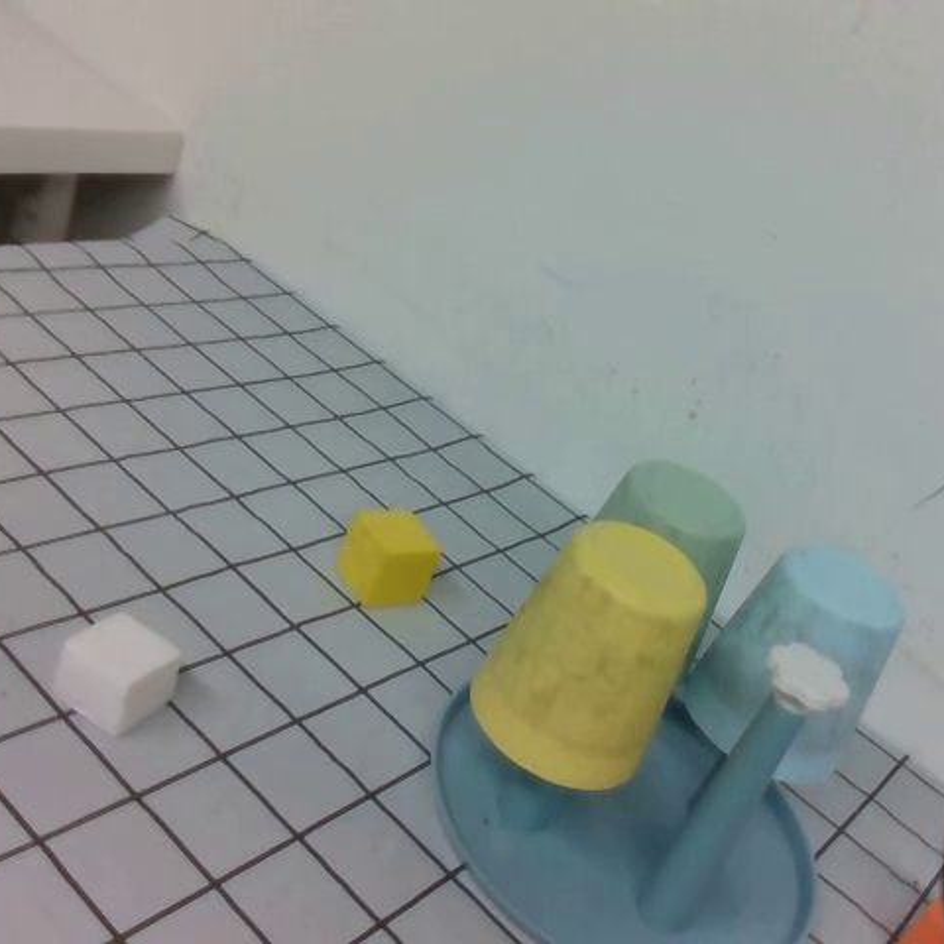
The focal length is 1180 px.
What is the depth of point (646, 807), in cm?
47.6
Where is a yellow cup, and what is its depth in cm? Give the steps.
Position in the image: (575, 687)
Endpoints: (531, 772), (650, 533)
Span in the image = sqrt((650 - 531)^2 + (772 - 533)^2) = 267 px
Physical span: about 8.7 cm
Distance from the camera = focal length * physical span / span in the image = 1180 * 8.7 / 267 = 38.4 cm
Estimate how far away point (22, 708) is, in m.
0.412
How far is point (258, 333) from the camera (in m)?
0.693
